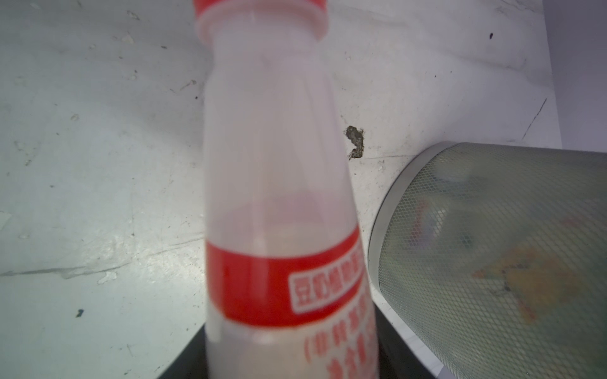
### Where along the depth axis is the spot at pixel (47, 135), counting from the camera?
10.4 cm

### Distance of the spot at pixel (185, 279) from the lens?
15.8 cm

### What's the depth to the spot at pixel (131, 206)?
12.9 cm

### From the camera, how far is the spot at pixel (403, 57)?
18.8 cm

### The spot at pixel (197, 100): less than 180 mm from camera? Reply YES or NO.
YES

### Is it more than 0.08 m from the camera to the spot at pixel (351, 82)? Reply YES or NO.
YES

